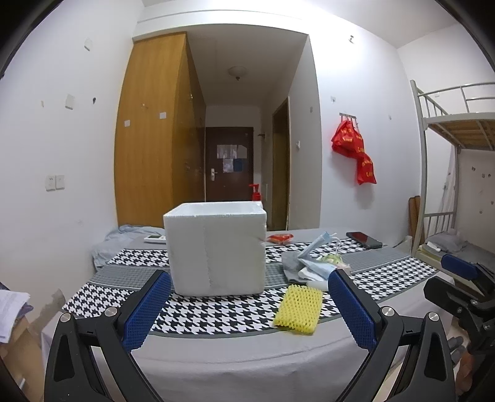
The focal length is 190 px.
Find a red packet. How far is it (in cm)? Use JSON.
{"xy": [280, 237], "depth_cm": 63.2}
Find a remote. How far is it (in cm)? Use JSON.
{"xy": [155, 238], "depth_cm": 63.1}
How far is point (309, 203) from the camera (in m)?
1.78
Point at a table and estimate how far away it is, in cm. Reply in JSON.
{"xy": [247, 356], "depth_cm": 20.2}
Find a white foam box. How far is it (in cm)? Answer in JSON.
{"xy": [217, 250], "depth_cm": 32.0}
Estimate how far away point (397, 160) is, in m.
1.59
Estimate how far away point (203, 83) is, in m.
2.53
